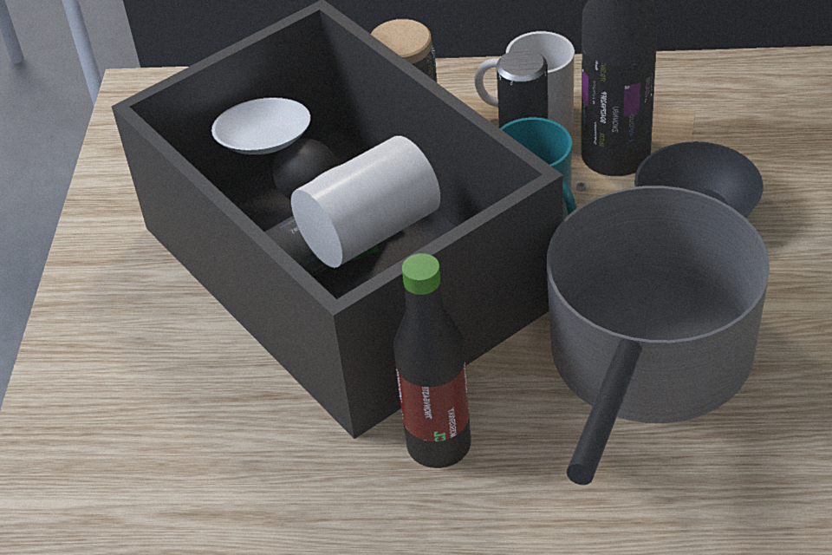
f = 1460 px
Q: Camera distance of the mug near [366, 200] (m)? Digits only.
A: 1.31
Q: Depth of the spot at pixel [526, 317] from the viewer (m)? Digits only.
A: 1.43
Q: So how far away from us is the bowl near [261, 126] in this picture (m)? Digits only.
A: 1.52
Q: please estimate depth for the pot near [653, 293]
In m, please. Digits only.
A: 1.45
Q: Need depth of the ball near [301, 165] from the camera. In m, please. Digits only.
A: 1.46
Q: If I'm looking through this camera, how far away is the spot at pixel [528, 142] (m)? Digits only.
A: 1.50
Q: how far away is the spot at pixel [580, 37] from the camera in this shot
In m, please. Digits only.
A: 1.91
